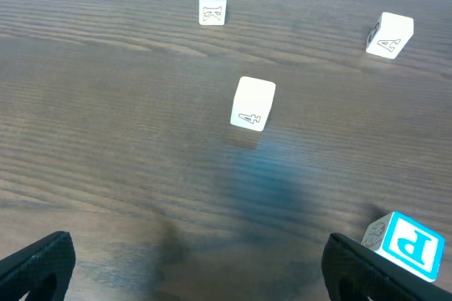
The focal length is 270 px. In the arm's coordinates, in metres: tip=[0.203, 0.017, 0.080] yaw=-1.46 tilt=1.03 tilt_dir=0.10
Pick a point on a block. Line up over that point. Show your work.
Block: at (408, 243)
Spot straight below the gripper: (192, 282)
Error right in the image ≈ 0.125 m
Error up in the image ≈ 0.016 m
Image right, in the arm's axes = (cos(yaw), sin(yaw)) = (cos(-1.46), sin(-1.46)) = (0.111, -0.994)
Image up, in the arm's axes = (-sin(yaw), cos(yaw)) = (0.994, 0.111)
Move = error right × image right + error up × image up = 0.125 × (0.111, -0.994) + 0.016 × (0.994, 0.111) = (0.030, -0.122) m
Target = tip + move = (0.203, 0.017) + (0.030, -0.122) = (0.233, -0.105) m
Length of the move = √(0.030² + (-0.122)²) = 0.126 m
Lined up to begin with (within 0.02 m)? 0.126 ≥ 0.02, so no
